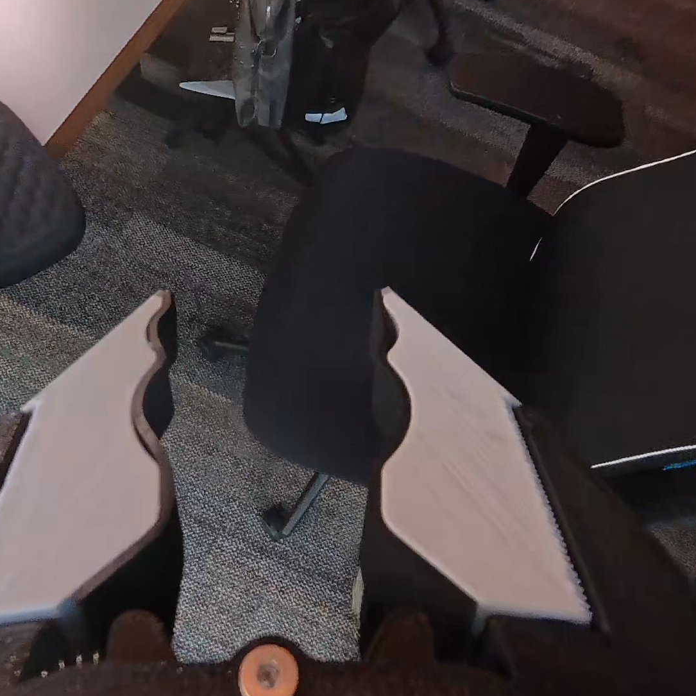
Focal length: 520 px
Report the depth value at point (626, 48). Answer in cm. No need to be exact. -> The camera is 187 centimeters from point (626, 48).
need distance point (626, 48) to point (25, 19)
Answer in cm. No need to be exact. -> The distance is about 198 centimeters.
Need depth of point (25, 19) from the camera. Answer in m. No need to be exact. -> 0.47 meters, roughly.
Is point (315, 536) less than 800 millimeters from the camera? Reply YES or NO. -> NO.
